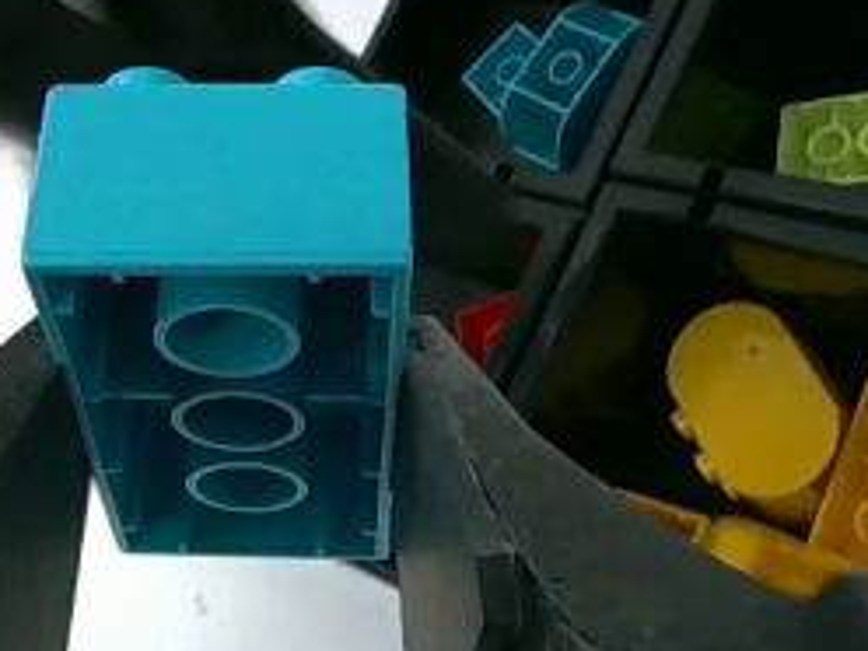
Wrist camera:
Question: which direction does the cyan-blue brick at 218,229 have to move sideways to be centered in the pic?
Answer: right

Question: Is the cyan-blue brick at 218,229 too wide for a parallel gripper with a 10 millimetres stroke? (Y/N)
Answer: Y

